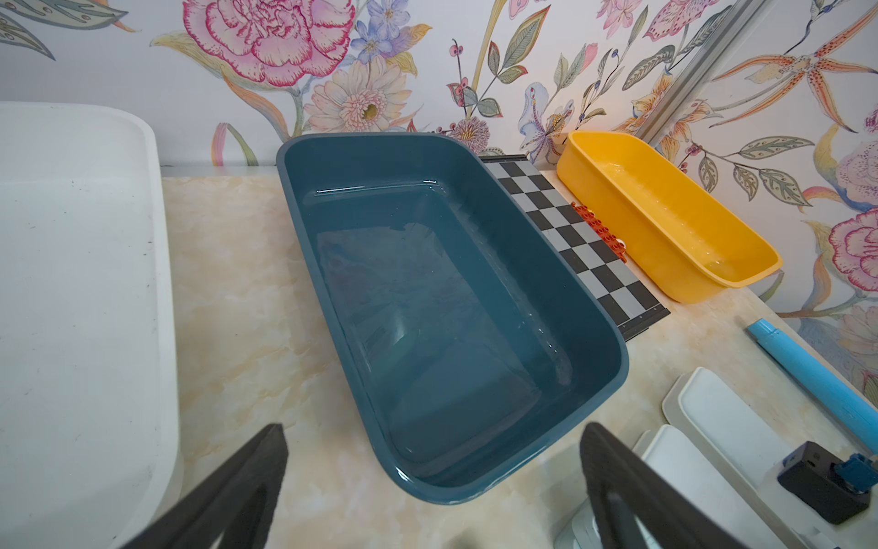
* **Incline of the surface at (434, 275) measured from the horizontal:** 1 deg
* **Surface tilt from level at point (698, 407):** 3 deg
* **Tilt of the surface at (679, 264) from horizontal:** 80 deg
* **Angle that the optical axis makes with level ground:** 48 deg
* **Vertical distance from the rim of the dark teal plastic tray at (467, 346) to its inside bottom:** 6.7cm
